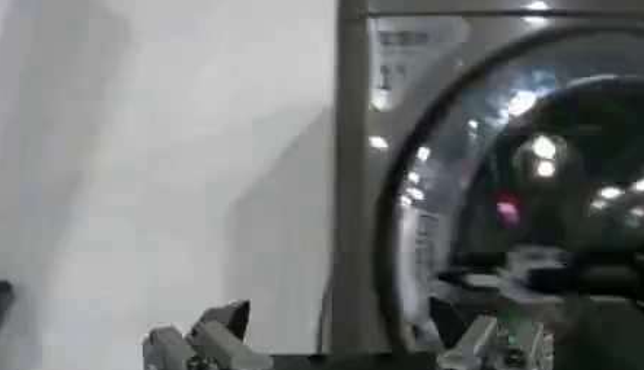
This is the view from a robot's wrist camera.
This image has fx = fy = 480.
distance camera point (386, 335)
[1] 554.8 centimetres
[2] 59.4 centimetres
[3] 125.1 centimetres
[4] 263.5 centimetres
-> [2] 59.4 centimetres
How far is point (346, 303) away from point (166, 243)?
[1] 166.1 centimetres
[2] 49.1 centimetres
[3] 26.7 centimetres
[4] 90.3 centimetres
-> [4] 90.3 centimetres
Check whether point (395, 179) lies at a greater depth than point (16, 86).
[1] No
[2] Yes
-> [1] No
Tell me if point (563, 6) is nearer to the camera than 40 centimetres.
[1] Yes
[2] No
-> [2] No
Measure how far point (395, 179) and point (16, 86) are from each other.
[1] 140.7 centimetres
[2] 303.0 centimetres
-> [1] 140.7 centimetres
